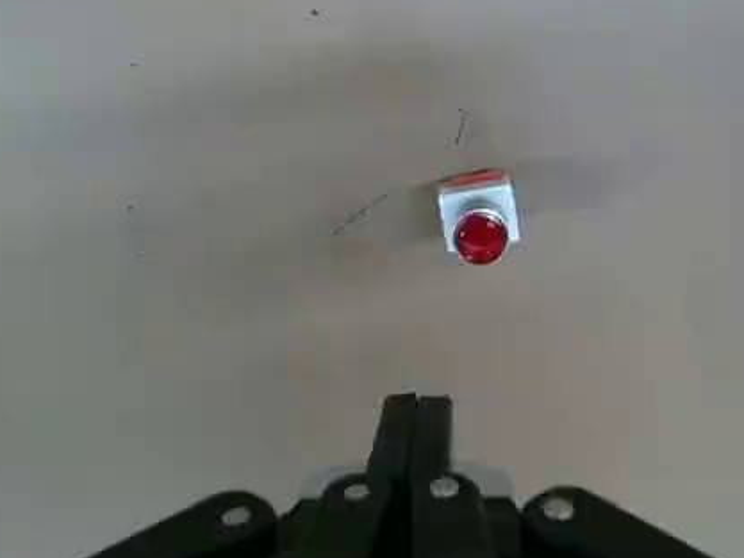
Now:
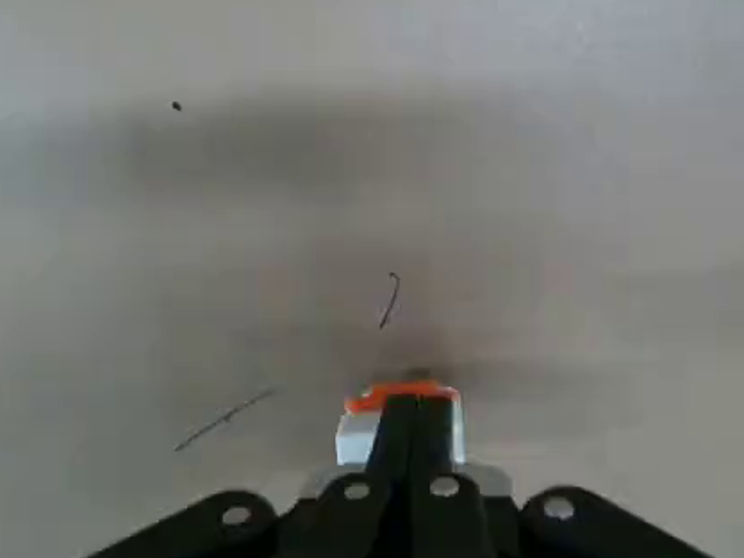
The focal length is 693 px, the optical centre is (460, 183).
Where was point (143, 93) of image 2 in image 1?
[290, 6]
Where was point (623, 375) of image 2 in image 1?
[613, 163]
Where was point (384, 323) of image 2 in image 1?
[456, 142]
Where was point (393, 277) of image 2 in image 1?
[461, 111]
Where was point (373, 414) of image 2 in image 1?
[457, 189]
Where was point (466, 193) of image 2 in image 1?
[501, 51]
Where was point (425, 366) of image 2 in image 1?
[484, 168]
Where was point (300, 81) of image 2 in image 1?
out of view
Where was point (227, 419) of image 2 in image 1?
[361, 213]
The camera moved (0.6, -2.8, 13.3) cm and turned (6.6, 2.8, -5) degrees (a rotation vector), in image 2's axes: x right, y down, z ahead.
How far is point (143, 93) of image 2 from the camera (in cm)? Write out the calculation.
Same point in image 1: (290, 6)
Lens distortion: small
Without the rotation = (290, 6) rotated by (-6.6, -2.8, 5) degrees = (271, 72)
Shift in x = 271 - 143 = 128 px
Pixels from centre = 271 - 460 = -189 px
Depth = (focal length * move right - pixels from centre * move ahead) / shift = (693 * 0.6 - (-189) * 13.3) / 128 = (415.8 - (-2513.7)) / 128 = 2929.5 / 128 = 22.9 cm
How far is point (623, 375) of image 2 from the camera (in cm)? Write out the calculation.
Same point in image 1: (613, 163)
Lens distortion: small
Without the rotation = (613, 163) rotated by (-6.6, -2.8, 5) degrees = (576, 255)
Shift in y = 255 - 375 = -120 px
Pixels from centre = 255 - 183 = 72 px
Depth = (focal length * move down - pixels from centre * move ahead) / shift = (693 * (-2.8) - 72 * 13.3) / (-120) = (-1940.4 - 957.6) / (-120) = -2898 / (-120) = 24.1 cm
